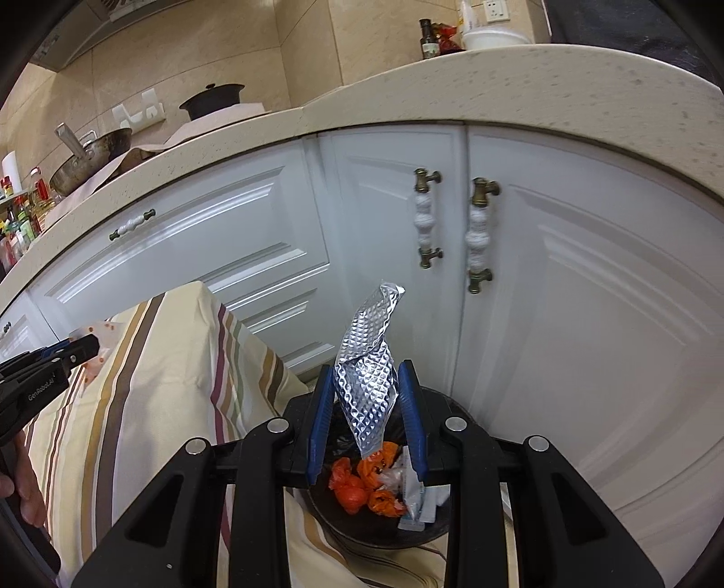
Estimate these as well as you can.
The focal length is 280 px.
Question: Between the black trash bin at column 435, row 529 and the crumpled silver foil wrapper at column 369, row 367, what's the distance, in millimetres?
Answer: 346 millimetres

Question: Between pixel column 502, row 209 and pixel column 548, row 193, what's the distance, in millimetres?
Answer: 55 millimetres

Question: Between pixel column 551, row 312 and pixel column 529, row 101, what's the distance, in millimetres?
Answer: 181 millimetres

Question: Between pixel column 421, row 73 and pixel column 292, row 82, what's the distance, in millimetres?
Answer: 911 millimetres

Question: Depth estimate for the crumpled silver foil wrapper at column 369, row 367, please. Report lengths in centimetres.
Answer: 11.9 centimetres

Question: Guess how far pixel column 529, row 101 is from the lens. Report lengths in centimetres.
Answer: 12.0 centimetres

